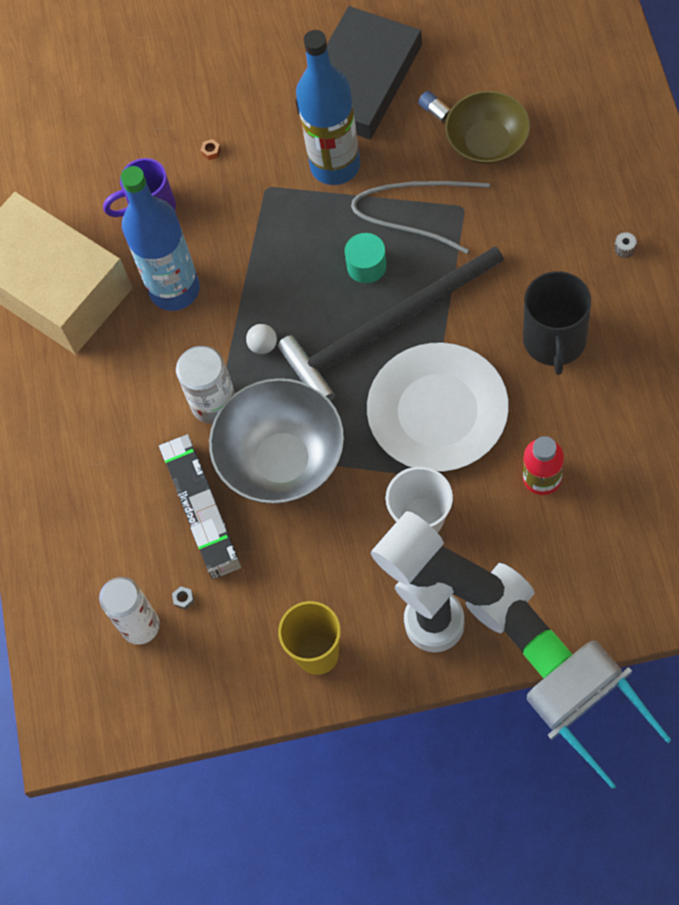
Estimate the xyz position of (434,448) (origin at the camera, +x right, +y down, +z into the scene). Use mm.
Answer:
(131, -5, 2225)

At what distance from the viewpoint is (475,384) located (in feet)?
7.398

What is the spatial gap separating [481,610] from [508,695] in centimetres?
75.3

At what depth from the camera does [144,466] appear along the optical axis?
7.414ft

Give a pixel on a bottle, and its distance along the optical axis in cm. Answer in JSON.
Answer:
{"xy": [157, 245], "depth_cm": 218.4}

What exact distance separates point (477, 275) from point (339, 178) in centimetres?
26.4

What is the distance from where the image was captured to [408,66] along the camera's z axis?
2470 mm

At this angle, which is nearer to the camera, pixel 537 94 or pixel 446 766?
pixel 537 94

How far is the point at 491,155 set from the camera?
240.3 cm

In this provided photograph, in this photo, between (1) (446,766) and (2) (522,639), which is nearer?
(2) (522,639)

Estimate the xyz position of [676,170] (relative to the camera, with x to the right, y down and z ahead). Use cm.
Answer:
(49.6, -41.5, 237.0)

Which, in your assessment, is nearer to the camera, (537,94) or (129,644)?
(129,644)

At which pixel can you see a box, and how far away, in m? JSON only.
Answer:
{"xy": [200, 507], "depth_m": 2.185}

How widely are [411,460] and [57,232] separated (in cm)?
61.0

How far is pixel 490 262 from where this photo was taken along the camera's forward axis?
231.2 cm

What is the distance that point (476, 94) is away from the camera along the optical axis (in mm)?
2407

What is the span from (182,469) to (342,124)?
0.540 metres

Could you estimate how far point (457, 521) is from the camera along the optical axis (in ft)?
7.174

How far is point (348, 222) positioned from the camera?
238.4 centimetres
